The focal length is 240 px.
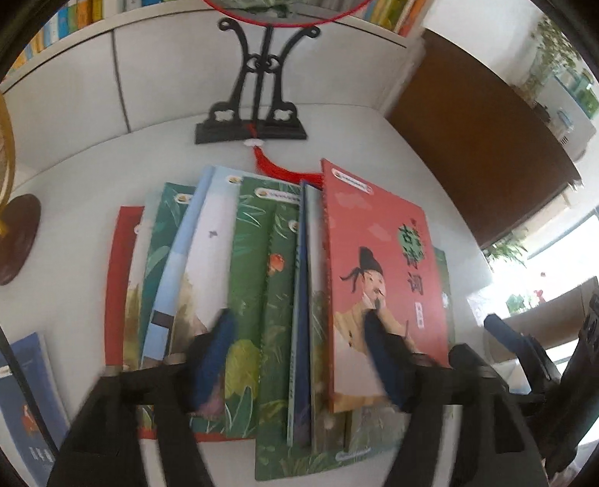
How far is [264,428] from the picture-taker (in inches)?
4.76

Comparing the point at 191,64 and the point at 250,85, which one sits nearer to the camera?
the point at 191,64

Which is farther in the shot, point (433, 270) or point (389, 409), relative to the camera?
point (433, 270)

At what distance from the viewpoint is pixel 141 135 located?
0.262 meters

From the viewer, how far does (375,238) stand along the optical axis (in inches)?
8.51

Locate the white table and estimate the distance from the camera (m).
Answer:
(376, 133), 0.395 m

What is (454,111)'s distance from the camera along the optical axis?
31.4 cm

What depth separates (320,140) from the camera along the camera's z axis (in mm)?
334

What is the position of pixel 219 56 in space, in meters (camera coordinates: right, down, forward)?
(-0.108, -0.258, 0.234)

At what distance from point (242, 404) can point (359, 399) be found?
0.273 feet

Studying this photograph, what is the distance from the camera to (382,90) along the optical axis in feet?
1.339

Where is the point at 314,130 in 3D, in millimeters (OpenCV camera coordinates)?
(24, -179, 345)

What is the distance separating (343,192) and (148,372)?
0.210 m

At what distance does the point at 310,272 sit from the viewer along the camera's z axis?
0.179 meters

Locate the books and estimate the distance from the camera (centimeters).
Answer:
(261,264), 18.3 centimeters

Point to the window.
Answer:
(561, 264)

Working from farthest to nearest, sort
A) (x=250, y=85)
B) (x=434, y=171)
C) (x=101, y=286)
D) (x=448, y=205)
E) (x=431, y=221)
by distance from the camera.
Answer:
(x=434, y=171) → (x=448, y=205) → (x=431, y=221) → (x=250, y=85) → (x=101, y=286)

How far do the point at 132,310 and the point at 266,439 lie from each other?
0.145m

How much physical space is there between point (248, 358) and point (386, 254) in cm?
15.3

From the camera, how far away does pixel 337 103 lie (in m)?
0.409
